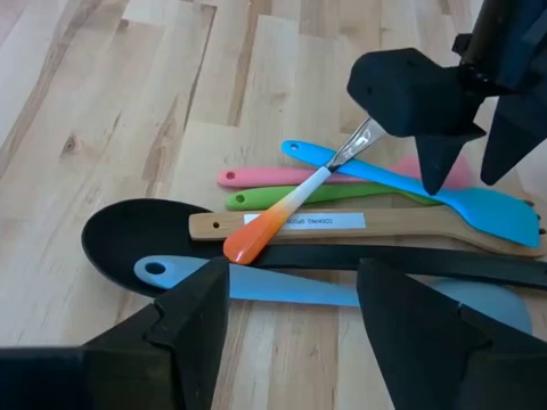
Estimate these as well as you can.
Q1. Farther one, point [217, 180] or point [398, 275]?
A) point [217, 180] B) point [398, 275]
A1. A) point [217, 180]

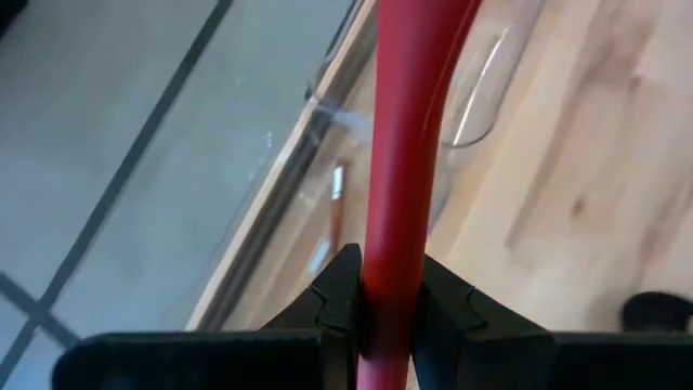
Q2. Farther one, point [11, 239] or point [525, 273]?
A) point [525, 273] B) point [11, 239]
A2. B) point [11, 239]

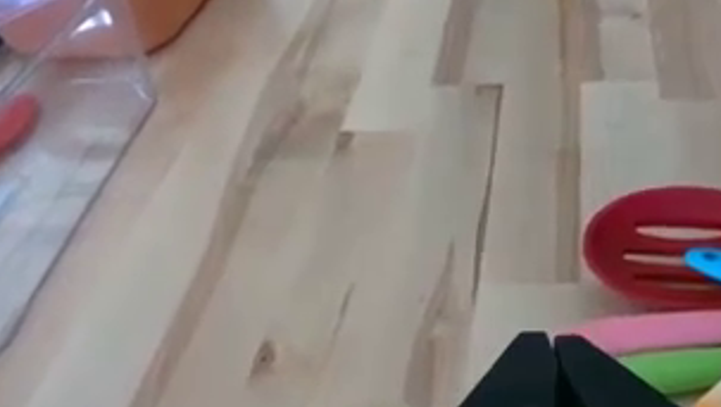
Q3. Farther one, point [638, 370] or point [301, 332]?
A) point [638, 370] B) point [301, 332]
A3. B) point [301, 332]

